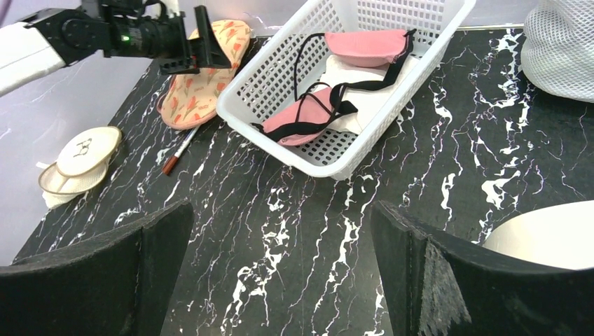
Q1. How far is it, along the gripper's heading, from the fingertips to the white basket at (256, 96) (cm)? Leave out the unit.
A1. 35.7

Q2. Where's the white basket relative to the claw, left or right?
A2. left

